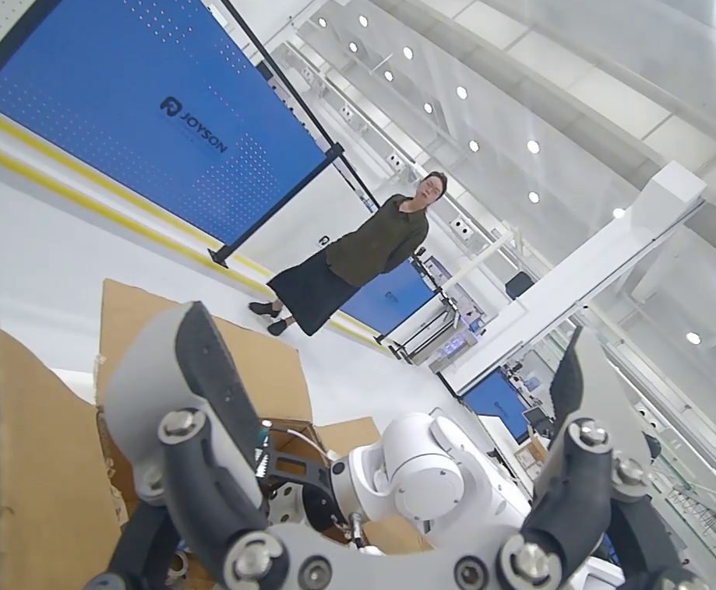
**What's the extra depth of the point at (390, 22) beyond the point at (259, 306)? No need to be exact.**
~421 cm.

**Work out how far the point at (61, 546) is from the camera's viewpoint. No need to be exact.**
~18 cm.

**300 cm — is the point at (385, 370) closer than that to the camera?**
No.

**Distance from the point at (259, 306) to the point at (332, 520)? No need to be exact.**
~240 cm.

